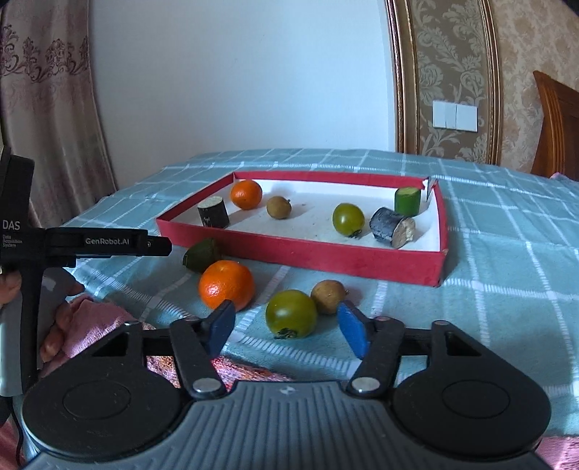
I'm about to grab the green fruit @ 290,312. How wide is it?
3.4 centimeters.
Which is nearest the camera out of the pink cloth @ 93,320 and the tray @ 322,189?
The pink cloth.
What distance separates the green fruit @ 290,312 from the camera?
16.7 centimeters.
